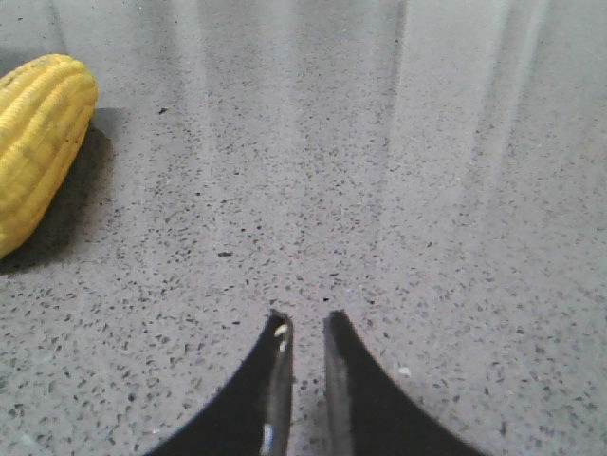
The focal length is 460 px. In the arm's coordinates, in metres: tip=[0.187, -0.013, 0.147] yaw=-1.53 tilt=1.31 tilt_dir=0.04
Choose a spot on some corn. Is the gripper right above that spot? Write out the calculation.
Corn: at (37, 142)
Going straight down, the gripper lands at: (308, 426)
Offset right in the image: about -0.114 m
Offset up in the image: about 0.105 m
Image right, in the arm's axes = (cos(yaw), sin(yaw)) = (cos(-1.53), sin(-1.53)) = (0.041, -0.999)
Image up, in the arm's axes = (-sin(yaw), cos(yaw)) = (0.999, 0.041)
Move = offset right * image right + offset up * image up = -0.114 * (0.041, -0.999) + 0.105 * (0.999, 0.041) = (0.100, 0.118) m
Goal = tip + move = (0.187, -0.013) + (0.100, 0.118) = (0.287, 0.105) m
Length of the move = sqrt(0.100^2 + 0.118^2) = 0.155 m
Lined up (within 0.02 m)? 0.155 >= 0.02, so no
